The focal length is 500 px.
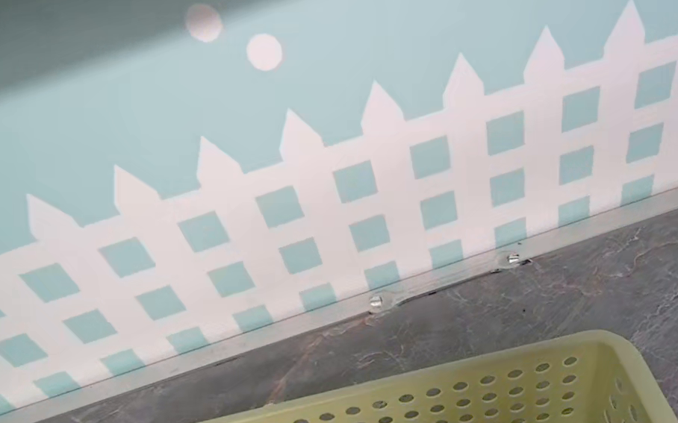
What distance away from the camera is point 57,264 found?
15.51 inches

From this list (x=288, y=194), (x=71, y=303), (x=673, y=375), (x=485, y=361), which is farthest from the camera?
(x=71, y=303)

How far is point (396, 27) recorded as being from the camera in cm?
33.5

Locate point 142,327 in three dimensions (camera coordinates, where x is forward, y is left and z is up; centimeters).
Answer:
(44.0, 16.6, -9.5)

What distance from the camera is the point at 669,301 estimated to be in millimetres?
340

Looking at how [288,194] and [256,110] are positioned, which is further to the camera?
[288,194]

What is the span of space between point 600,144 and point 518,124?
83 millimetres

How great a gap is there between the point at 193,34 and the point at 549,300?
11.84 inches

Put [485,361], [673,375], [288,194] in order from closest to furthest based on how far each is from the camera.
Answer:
[485,361]
[673,375]
[288,194]

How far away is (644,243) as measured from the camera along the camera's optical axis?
15.05 inches

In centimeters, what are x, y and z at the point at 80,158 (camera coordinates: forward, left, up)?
(35.2, 16.8, 3.1)

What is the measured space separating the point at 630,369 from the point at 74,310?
0.402 meters

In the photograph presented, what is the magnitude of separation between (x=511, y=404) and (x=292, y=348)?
18.8 cm

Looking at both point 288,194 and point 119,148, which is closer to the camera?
point 119,148

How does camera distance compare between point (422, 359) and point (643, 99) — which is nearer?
point (422, 359)

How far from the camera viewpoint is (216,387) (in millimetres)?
395

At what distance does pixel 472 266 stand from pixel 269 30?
0.245 meters

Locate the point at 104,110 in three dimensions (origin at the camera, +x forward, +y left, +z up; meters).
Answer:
(0.337, 0.145, 0.058)

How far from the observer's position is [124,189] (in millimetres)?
368

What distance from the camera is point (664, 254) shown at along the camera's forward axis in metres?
0.371

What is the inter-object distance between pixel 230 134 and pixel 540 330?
257mm

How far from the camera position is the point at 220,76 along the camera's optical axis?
0.337 metres

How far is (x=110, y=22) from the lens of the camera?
311 millimetres
